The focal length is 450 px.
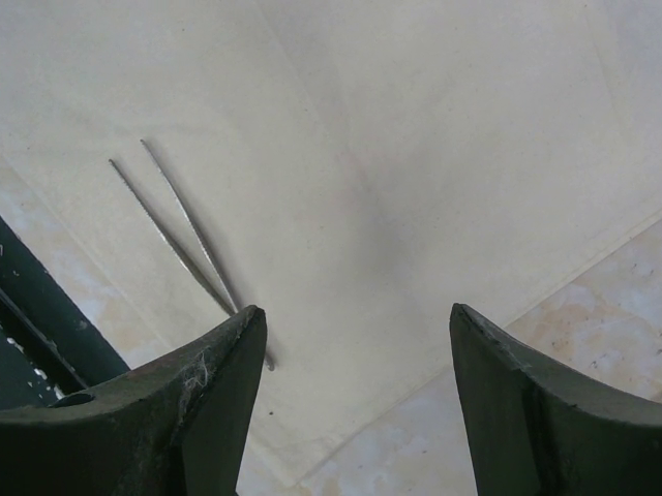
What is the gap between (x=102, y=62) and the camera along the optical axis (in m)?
0.235

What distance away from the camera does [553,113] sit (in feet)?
0.763

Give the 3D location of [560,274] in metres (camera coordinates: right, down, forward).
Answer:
(0.132, 0.015, 0.245)

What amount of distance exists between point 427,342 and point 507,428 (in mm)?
166

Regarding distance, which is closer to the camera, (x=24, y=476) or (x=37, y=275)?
(x=24, y=476)

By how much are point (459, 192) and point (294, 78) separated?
107mm

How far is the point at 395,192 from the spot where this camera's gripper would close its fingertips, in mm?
109

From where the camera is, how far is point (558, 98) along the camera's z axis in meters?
0.231

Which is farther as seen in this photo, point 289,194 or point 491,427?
point 289,194

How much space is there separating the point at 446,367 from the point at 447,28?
7.34 inches

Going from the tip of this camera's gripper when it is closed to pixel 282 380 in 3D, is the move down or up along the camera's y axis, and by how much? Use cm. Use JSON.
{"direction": "down", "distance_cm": 5.4}

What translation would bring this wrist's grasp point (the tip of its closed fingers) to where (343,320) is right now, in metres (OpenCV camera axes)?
(-0.001, 0.020, 0.104)

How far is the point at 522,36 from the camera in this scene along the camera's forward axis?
22.7 centimetres

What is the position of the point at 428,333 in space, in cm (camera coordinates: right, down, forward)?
(5.6, 4.9, 25.2)

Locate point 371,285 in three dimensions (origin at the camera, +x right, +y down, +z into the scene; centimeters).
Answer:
(2.3, 2.1, 24.9)

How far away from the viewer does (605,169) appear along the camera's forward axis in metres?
0.236

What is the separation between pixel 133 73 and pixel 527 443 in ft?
0.795

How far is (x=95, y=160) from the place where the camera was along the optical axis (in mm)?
242

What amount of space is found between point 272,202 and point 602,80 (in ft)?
0.624

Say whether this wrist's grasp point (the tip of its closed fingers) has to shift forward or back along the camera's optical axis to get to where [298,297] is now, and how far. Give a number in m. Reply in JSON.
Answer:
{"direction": "forward", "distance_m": 0.102}

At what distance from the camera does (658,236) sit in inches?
9.55

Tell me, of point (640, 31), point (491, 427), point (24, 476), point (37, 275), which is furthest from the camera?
point (37, 275)

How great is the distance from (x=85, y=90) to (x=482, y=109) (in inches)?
8.10

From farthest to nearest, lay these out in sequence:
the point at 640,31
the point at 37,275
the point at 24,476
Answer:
the point at 37,275
the point at 640,31
the point at 24,476

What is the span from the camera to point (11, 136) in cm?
24.1

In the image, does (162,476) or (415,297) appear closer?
(162,476)

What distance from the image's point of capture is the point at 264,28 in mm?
231
